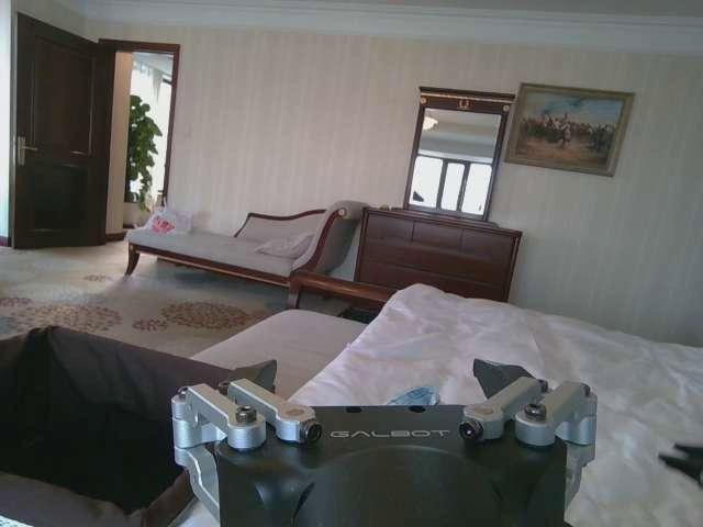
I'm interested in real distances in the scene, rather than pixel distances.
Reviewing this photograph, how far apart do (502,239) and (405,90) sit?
146.7cm

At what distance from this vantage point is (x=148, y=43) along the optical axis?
13.061 ft

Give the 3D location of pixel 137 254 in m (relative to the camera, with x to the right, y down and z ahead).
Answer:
(-1.760, -0.122, 3.516)

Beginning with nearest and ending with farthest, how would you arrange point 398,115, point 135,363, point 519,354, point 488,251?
point 135,363
point 519,354
point 488,251
point 398,115

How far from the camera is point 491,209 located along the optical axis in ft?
11.258

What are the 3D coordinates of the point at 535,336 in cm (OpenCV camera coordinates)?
(53.6, 19.9, 127.0)

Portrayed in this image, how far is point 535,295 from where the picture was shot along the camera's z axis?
3425mm

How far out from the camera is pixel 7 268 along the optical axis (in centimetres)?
314.6

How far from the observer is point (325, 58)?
3611mm

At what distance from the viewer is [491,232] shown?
301.4 cm

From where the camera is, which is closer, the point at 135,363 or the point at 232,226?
the point at 135,363

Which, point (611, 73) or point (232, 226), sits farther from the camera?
point (232, 226)

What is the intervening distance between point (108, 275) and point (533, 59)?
3680 millimetres

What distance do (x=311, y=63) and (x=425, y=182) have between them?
141.4 centimetres

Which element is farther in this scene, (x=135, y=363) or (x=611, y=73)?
(x=611, y=73)

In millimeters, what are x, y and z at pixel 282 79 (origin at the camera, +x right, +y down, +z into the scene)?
(-610, -1639, 3724)

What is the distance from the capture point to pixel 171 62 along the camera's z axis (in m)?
4.047

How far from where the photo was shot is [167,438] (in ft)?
2.209

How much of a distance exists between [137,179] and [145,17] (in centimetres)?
187.4

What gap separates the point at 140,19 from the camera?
3.973m

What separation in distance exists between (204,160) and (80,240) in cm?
152.1

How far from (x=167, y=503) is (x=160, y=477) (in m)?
0.257

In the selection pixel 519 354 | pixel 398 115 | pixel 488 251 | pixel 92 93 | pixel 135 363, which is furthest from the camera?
pixel 92 93
